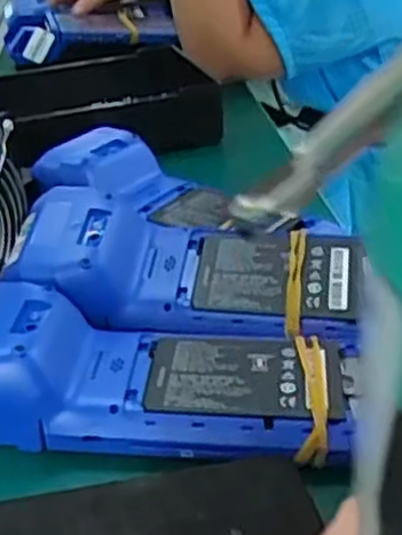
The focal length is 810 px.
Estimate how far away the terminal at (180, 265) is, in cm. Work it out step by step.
Opposite edges: (15, 244), (359, 308)
Real size ≈ 19.9 cm
Apparent size = √((359 - 15)² + (308 - 244)²) = 350 px
Distance from the camera = focal length × real size / apparent size = 810 × 19.9 / 350 = 46.1 cm
